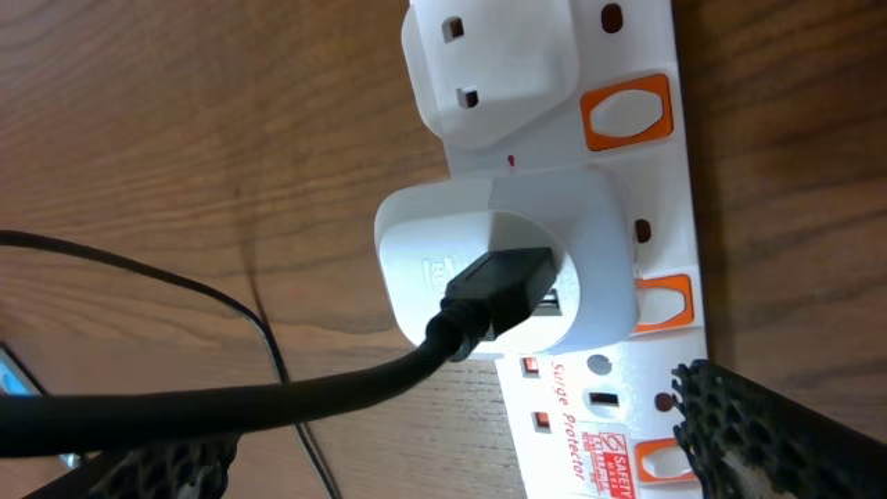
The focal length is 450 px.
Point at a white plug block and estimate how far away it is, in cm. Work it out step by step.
Pixel: (491, 53)
Endpoints: (410, 74), (578, 74)
Span in pixels = 578 - 410 = 168 px
True span ~ 4.7 cm
Distance = focal length * true span / span in pixels = 450 * 4.7 / 168 = 12.6 cm
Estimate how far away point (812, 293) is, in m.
0.131
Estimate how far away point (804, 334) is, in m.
0.135
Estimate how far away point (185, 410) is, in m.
0.045
